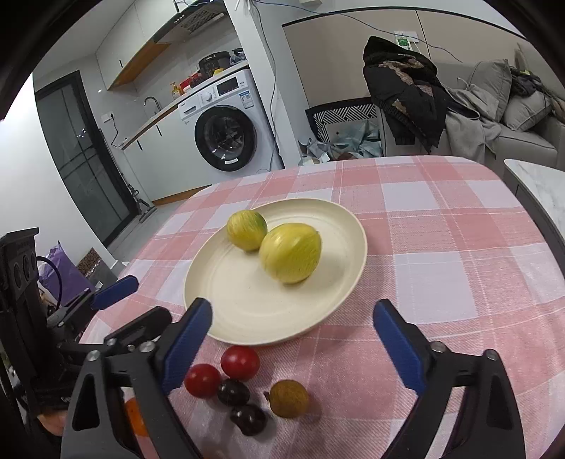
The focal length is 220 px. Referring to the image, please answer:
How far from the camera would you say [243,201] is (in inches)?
15.96

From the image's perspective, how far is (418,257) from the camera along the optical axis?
0.189 m

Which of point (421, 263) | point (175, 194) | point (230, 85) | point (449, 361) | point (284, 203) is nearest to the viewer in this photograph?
point (449, 361)

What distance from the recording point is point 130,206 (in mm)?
2061

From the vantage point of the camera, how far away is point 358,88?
1.506 metres

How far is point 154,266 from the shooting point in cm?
32.2

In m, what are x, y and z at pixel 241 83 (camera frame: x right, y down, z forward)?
(-0.322, -1.018, 1.069)

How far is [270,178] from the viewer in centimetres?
45.6

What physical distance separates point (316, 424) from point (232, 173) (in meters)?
1.659

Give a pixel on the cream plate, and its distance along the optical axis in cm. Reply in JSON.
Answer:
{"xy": [226, 304], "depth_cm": 21.3}

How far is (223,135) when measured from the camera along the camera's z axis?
146.8 centimetres

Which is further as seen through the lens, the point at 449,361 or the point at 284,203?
the point at 284,203

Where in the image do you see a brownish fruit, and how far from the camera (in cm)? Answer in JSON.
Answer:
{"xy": [290, 399], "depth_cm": 10.9}

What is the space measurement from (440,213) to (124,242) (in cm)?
265.2

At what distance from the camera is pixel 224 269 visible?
0.256 m

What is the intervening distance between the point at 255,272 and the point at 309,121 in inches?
73.18

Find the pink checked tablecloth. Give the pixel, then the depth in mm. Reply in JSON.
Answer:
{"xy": [441, 247], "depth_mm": 186}

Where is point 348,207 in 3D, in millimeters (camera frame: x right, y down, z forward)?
(76, -50, 286)

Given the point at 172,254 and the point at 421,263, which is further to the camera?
the point at 172,254

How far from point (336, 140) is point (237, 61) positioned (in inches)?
42.94
